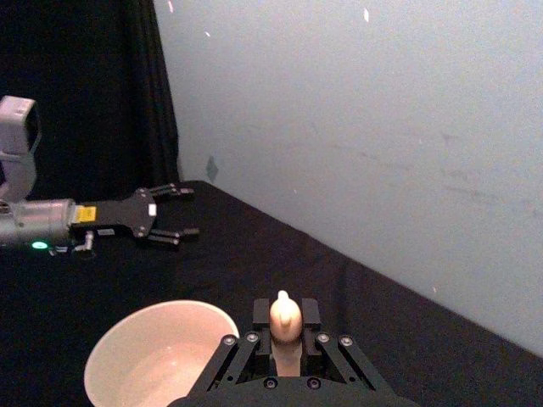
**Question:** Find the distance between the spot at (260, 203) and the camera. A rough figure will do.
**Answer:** 75 centimeters

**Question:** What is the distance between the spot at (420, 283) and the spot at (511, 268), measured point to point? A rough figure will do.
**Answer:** 12 centimeters

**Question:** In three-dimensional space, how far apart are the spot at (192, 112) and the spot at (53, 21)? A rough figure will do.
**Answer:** 39 centimeters

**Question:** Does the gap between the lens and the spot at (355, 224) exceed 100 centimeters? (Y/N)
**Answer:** N

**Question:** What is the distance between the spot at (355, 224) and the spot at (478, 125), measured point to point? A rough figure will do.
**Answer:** 23 centimeters

